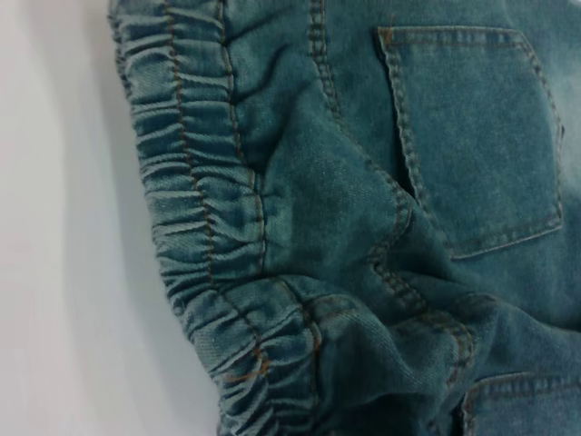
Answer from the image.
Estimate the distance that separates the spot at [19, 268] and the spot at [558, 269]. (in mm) 248 mm
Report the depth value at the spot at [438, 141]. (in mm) 268 mm
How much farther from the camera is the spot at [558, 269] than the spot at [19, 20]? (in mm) 93 mm
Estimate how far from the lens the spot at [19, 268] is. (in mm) 179 mm
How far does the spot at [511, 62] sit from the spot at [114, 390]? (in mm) 253 mm
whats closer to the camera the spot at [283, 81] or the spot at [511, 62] the spot at [283, 81]
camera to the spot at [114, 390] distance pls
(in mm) 187 mm
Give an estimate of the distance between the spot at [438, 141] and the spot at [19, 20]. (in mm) 185 mm
